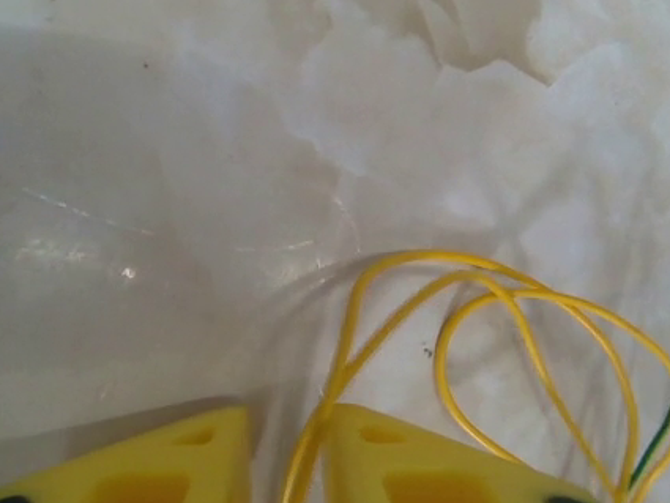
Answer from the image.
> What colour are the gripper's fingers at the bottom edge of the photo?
Yellow
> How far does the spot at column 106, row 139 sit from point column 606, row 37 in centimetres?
12.7 centimeters.
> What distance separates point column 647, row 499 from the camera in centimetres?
16.8 centimeters.
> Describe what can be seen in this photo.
A looping wire lies on a pale, slightly glossy surface, with its strands crossing on the right side. The tips of two gripper fingers show at the bottom edge, and the wire passes between them. A short piece of green wire is also visible at the right edge, and the pale material near the top looks wrinkled or torn.
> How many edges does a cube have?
Twelve
